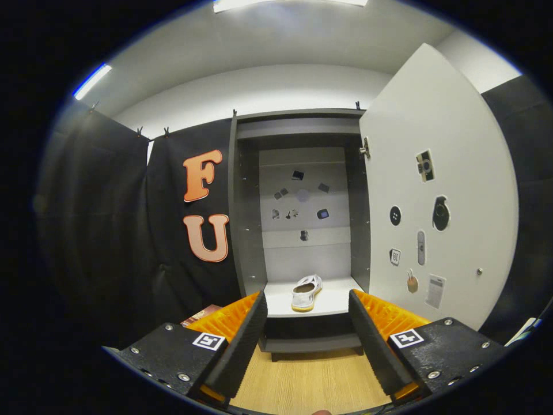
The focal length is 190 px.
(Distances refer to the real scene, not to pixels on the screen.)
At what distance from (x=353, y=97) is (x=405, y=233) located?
1.306m

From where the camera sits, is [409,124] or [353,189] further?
[353,189]

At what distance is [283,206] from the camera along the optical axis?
2.446ft

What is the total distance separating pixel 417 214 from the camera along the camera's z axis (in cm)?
22.6

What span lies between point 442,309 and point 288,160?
2.452ft

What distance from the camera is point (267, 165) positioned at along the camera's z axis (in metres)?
0.766

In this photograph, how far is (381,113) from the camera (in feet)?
0.974

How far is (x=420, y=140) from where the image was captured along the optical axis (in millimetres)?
194

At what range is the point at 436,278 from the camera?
16.6 centimetres

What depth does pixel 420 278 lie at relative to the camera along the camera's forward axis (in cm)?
20.5

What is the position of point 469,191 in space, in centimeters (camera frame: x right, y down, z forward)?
(19.7, -2.3, 11.8)

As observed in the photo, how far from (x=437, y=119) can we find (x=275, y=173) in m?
0.648

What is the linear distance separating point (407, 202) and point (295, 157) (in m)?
0.571

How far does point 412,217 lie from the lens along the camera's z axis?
242 mm

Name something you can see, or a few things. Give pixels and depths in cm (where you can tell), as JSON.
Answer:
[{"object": "wooden floor", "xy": [309, 380]}, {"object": "white slip-on shoe", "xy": [306, 293], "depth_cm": 46.8}, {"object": "shoe cabinet", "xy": [246, 230], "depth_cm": 52.8}, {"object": "cabinet door", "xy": [442, 196], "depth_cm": 16.6}, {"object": "small knob", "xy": [478, 271]}]

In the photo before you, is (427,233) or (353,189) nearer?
(427,233)

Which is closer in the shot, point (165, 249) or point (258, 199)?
point (258, 199)

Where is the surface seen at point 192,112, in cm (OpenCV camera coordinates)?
(-65.1, -79.5, 112.5)
